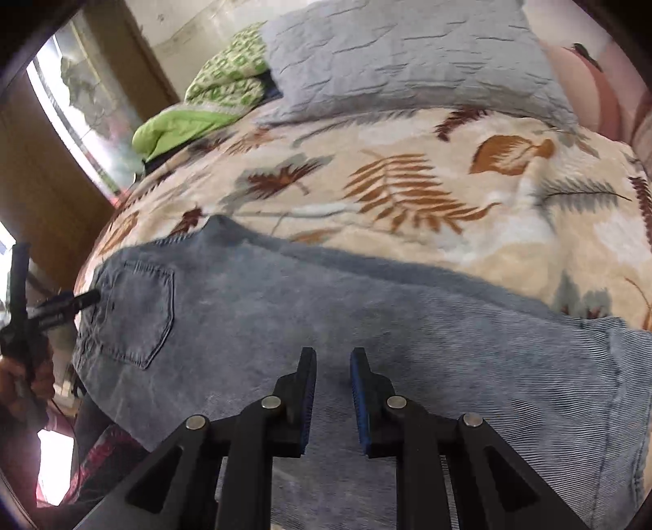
**Pixel (429, 353) and pixel (404, 125): which of them is farther from the lens?**
pixel (404, 125)

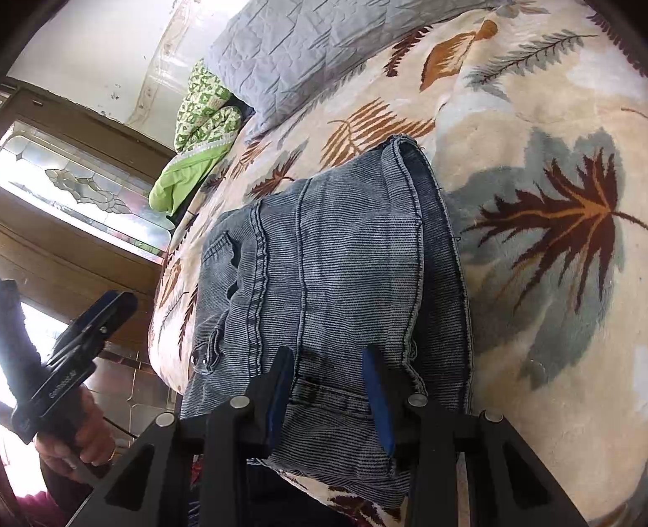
**Pixel (271, 188) and pixel (153, 373): which of them is farther from the lens?**
pixel (153, 373)

